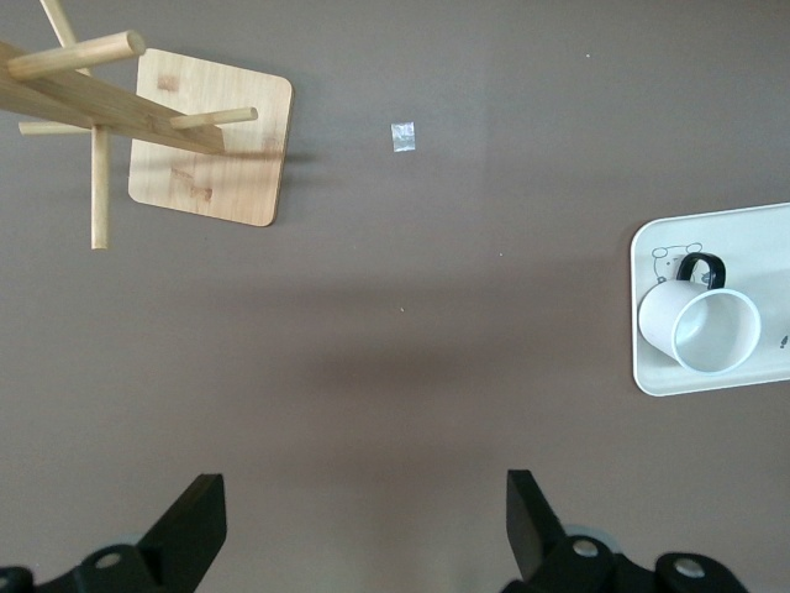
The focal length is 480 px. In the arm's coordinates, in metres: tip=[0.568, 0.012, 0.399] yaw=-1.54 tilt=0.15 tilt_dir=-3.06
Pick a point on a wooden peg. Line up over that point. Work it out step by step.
Wooden peg: pixel (119, 46)
Where the gripper would land: (386, 274)
Offset right in the image ≈ -0.104 m
Offset up in the image ≈ 0.159 m
Image right, in the arm's axes = (cos(yaw), sin(yaw)) = (cos(-1.54), sin(-1.54)) = (0.031, -1.000)
Image up, in the arm's axes = (-sin(yaw), cos(yaw)) = (1.000, 0.031)
Move = offset right × image right + offset up × image up = -0.104 × (0.031, -1.000) + 0.159 × (1.000, 0.031) = (0.156, 0.109) m
Goal = tip + move = (0.568, 0.012) + (0.156, 0.109) = (0.724, 0.121) m
Length of the move = √(0.156² + 0.109²) = 0.190 m
Lined up before moving (within 0.02 m)? 0.190 ≥ 0.02, so no
